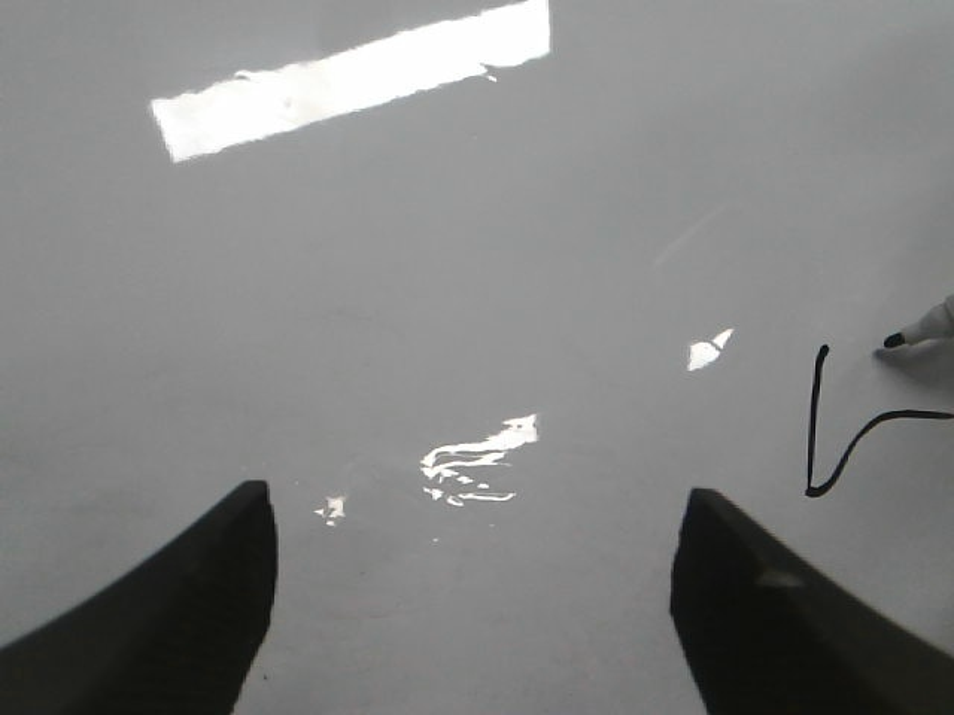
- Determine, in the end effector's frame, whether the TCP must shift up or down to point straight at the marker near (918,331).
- Down.
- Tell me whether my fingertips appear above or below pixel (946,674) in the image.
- Above.
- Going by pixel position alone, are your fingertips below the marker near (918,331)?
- Yes.
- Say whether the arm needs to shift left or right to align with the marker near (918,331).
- Right.
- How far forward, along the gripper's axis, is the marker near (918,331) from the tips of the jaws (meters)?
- ~0.162 meters.
